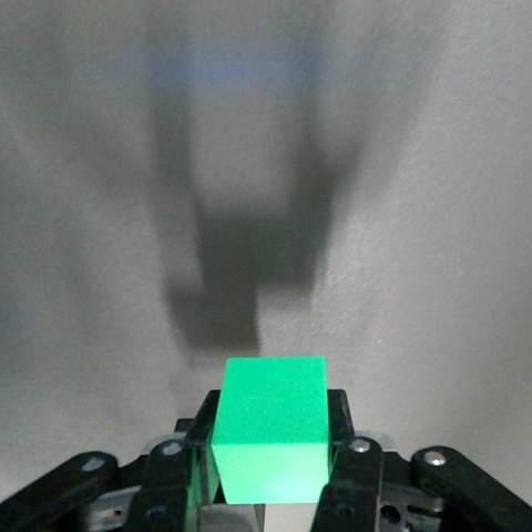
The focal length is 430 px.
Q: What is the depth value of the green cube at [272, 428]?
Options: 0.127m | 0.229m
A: 0.127m
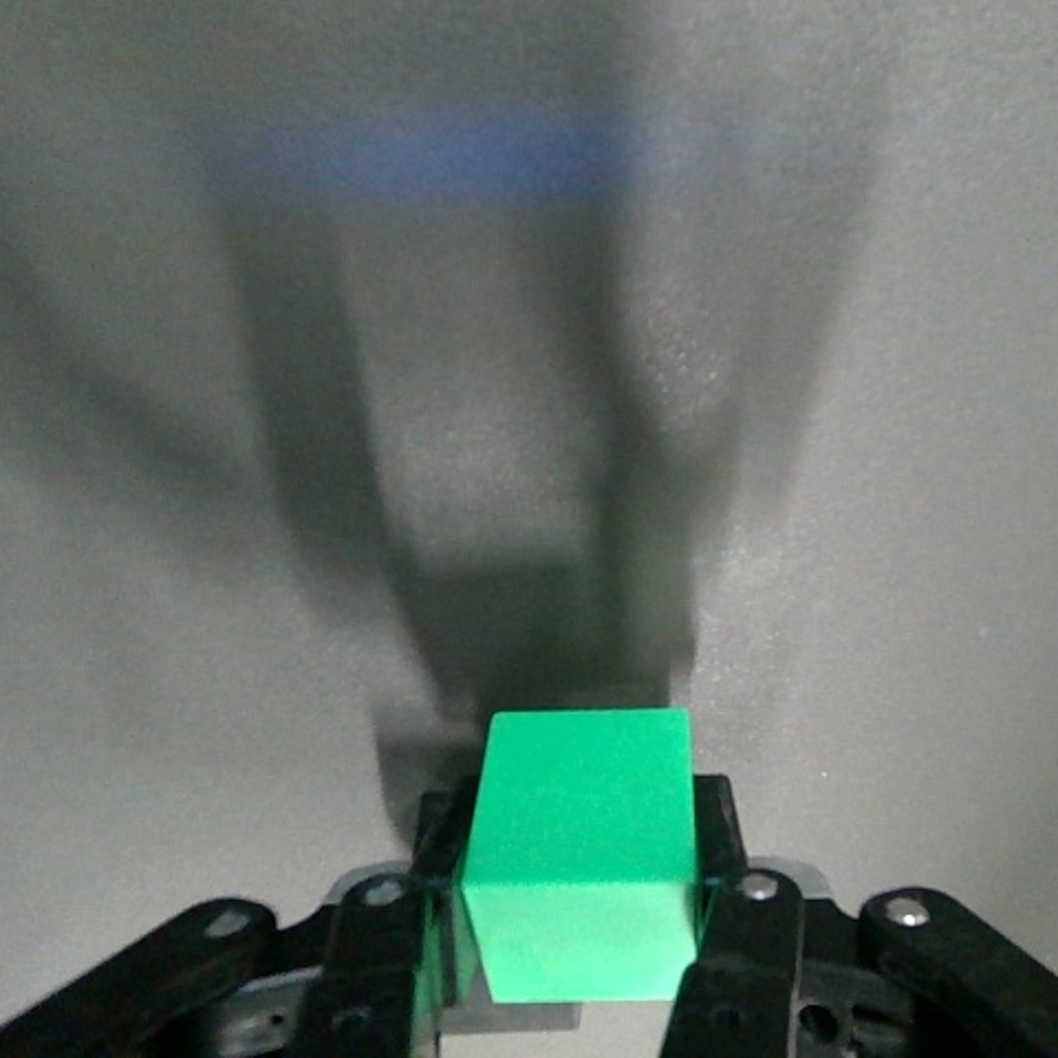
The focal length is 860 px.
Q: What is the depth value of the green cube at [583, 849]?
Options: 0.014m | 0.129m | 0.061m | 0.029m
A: 0.129m
